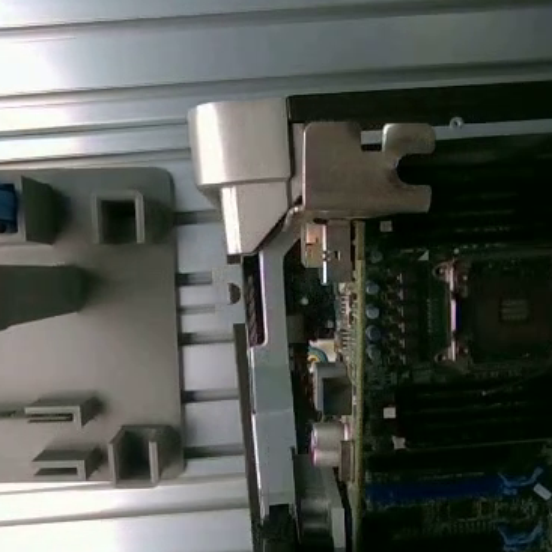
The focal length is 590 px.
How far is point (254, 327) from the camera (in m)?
0.246
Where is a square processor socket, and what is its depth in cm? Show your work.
Location: (512, 298)
Opposite edges: (509, 252), (514, 363)
Size in the image = √((514 - 509)² + (363 - 252)²) = 111 px
Real size ≈ 7.2 cm
Depth = focal length · real size / size in the image = 590 · 7.2 / 111 = 38.3 cm
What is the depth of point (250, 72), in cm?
37.2
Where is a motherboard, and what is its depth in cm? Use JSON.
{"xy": [531, 348], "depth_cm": 38.5}
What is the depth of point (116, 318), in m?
0.391
